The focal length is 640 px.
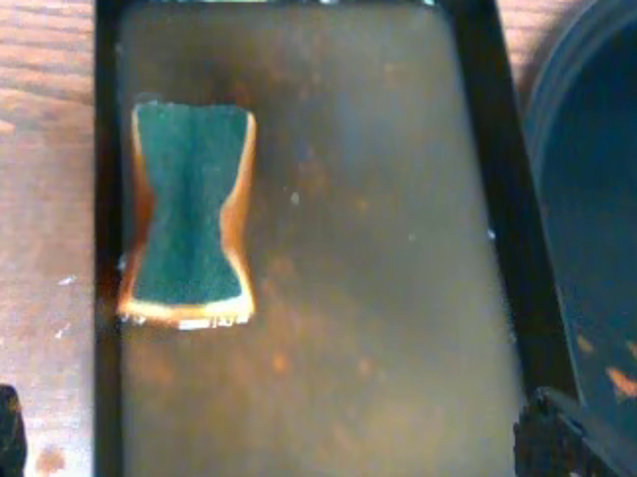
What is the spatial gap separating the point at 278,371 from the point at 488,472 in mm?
98

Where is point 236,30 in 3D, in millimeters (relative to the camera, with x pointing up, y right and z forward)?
(104, -41, 311)

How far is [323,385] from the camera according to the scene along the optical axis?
27.8cm

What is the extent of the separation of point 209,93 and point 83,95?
0.060 meters

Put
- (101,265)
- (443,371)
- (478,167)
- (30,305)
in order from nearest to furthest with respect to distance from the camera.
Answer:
(101,265) < (30,305) < (443,371) < (478,167)

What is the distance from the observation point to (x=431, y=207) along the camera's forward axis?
307 millimetres

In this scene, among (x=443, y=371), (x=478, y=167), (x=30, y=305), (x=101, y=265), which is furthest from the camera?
(x=478, y=167)

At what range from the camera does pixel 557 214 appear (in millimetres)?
317

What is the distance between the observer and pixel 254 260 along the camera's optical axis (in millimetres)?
285

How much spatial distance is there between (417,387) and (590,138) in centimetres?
15.7

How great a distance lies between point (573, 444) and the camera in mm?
81

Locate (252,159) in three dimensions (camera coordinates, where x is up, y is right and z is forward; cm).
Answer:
(3.4, -2.9, 27.3)

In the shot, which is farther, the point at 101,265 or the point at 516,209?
the point at 516,209

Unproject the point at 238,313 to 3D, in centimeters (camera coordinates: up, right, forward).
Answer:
(-3.0, -3.2, 25.6)

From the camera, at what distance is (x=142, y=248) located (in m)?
0.251

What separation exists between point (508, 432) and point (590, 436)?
22.2cm

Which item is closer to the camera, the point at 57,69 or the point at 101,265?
the point at 101,265

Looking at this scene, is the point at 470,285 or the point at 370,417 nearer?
the point at 370,417

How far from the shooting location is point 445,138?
317mm

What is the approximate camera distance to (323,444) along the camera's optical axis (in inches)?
10.72

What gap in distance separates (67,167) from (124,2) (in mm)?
85

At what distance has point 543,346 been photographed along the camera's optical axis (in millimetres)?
279

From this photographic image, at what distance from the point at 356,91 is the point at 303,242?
82mm
